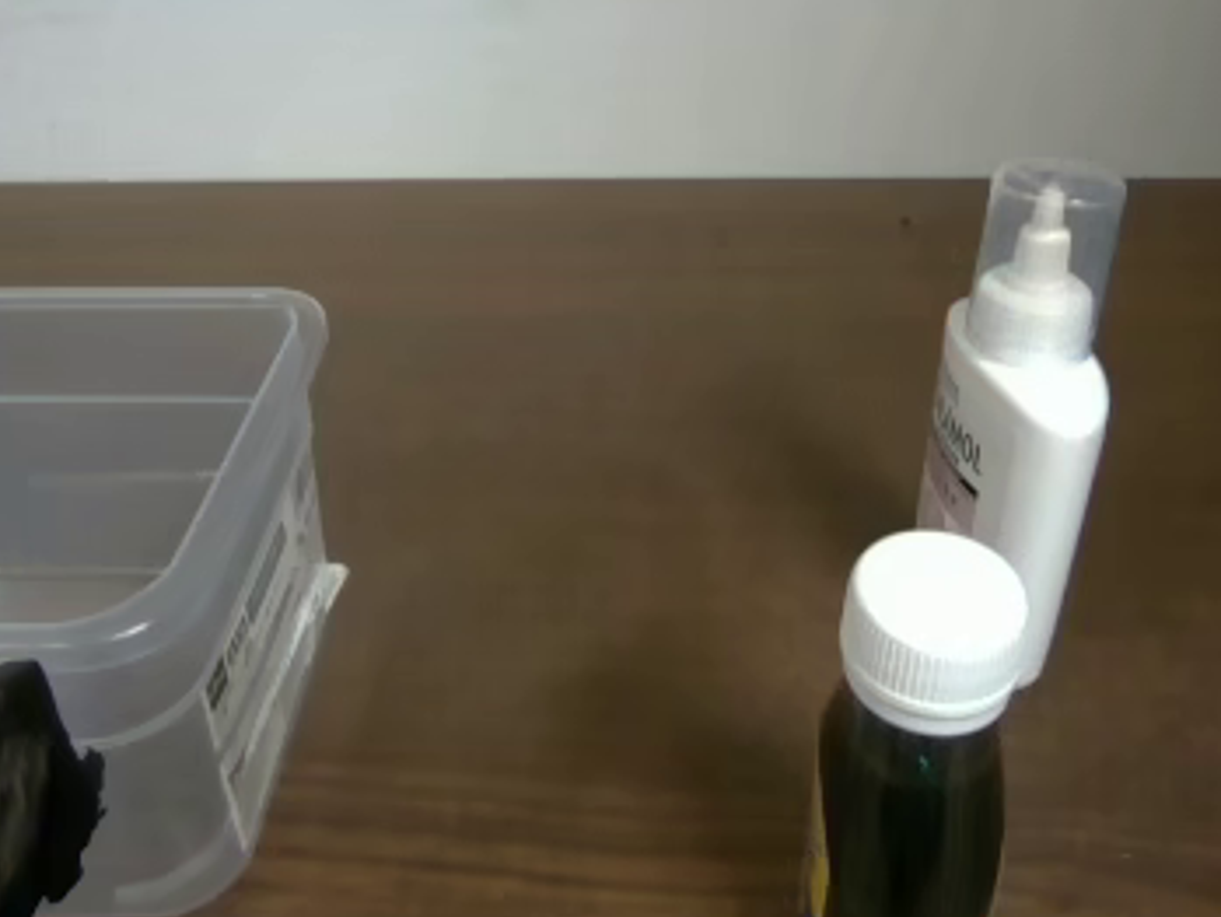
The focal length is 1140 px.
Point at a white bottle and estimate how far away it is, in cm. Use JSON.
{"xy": [1023, 397], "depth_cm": 26.7}
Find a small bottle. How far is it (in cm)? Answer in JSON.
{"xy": [907, 803], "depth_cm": 19.3}
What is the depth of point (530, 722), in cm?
30.6
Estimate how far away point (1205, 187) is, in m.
0.60
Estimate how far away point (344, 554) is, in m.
0.37
